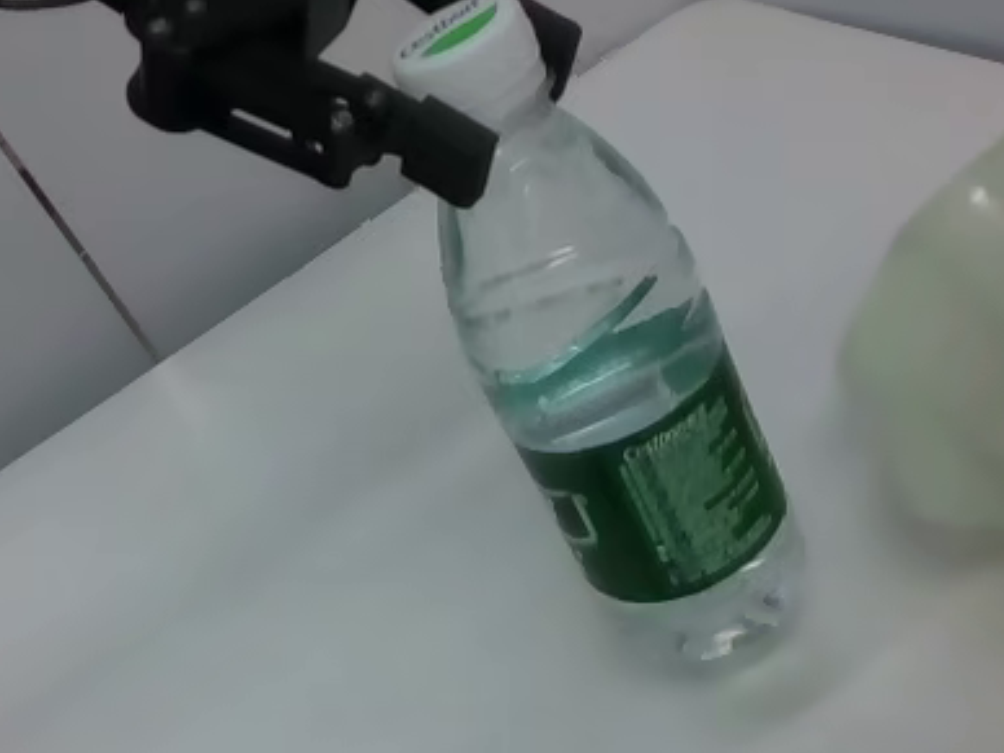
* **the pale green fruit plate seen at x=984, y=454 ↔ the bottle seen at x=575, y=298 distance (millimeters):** 138
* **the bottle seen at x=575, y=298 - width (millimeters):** 60
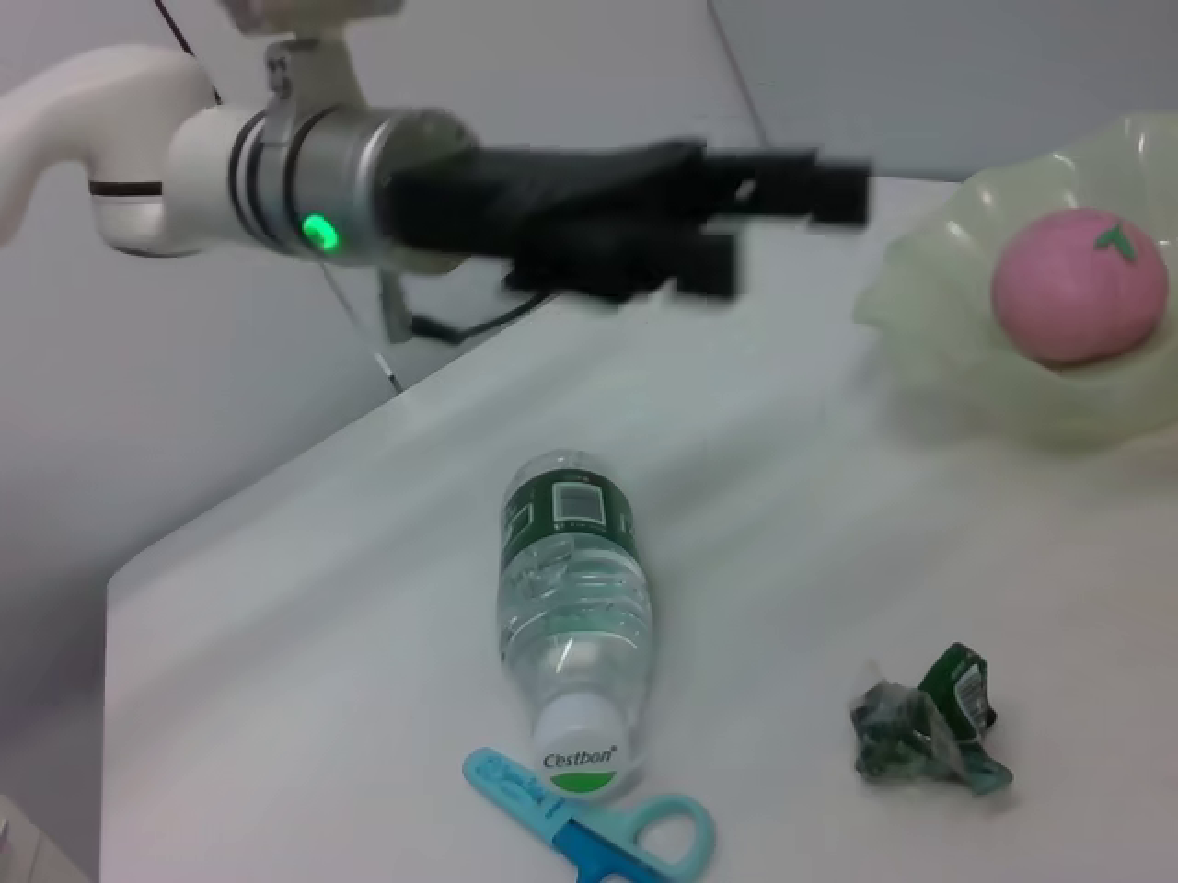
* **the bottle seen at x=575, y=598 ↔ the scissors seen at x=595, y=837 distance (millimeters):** 82
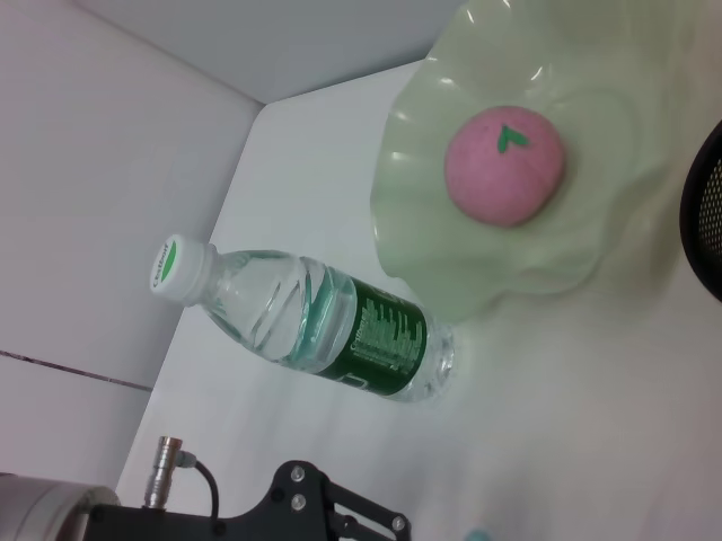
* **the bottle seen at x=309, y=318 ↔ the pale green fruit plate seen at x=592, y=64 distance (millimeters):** 222
